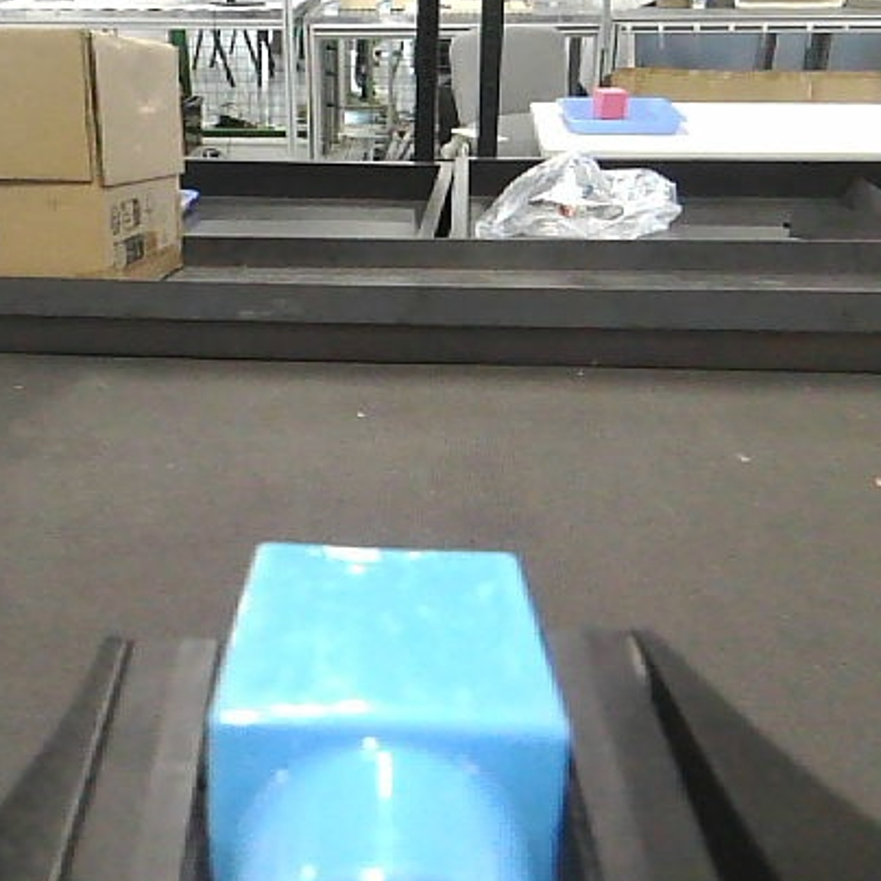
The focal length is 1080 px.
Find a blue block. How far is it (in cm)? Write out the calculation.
Pixel: (387, 762)
Edges: (208, 762), (565, 762)
Size in pixels = 565 - 208 = 357 px
Physical size ≈ 2.9 cm
Depth = focal length × physical size / size in pixels = 1080 × 2.9 / 357 = 8.8 cm
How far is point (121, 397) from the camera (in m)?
0.917
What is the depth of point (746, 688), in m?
0.578
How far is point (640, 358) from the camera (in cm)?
95.5
